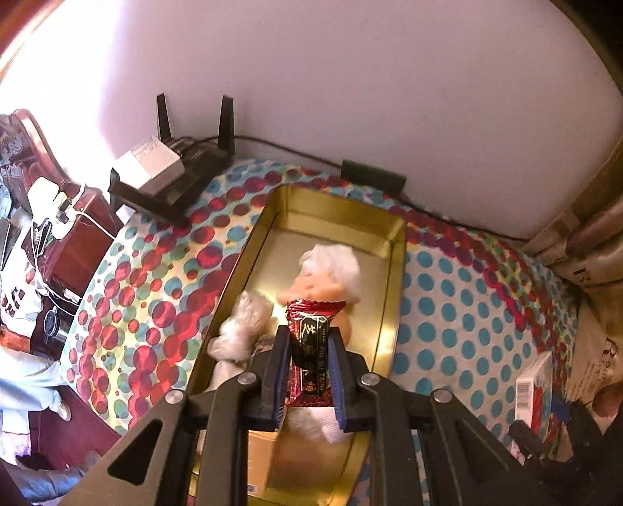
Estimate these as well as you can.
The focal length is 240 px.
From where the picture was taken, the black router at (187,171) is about 11.5 in away.
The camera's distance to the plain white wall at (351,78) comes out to 8.6 in.
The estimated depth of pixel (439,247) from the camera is 11.8 in.
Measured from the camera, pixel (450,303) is 10.4 in away.
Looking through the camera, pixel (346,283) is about 8.5 in away.
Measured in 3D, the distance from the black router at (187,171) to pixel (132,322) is 8.6 in.
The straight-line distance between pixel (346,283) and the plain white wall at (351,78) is 9.6 in.
